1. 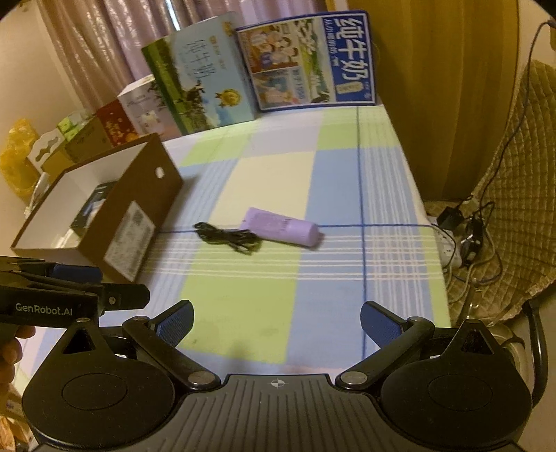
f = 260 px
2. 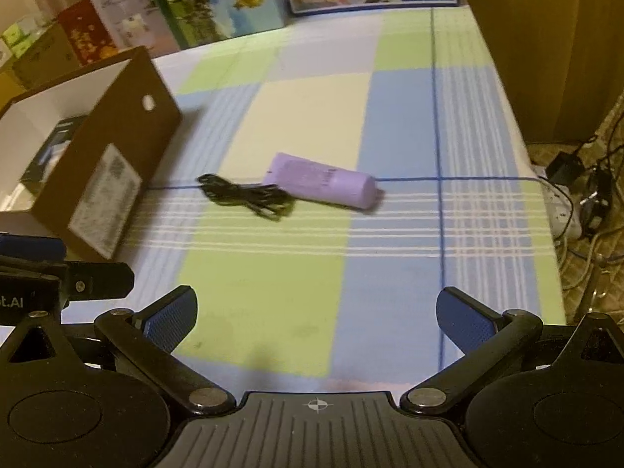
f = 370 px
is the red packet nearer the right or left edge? left
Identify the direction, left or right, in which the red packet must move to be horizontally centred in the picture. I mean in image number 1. right
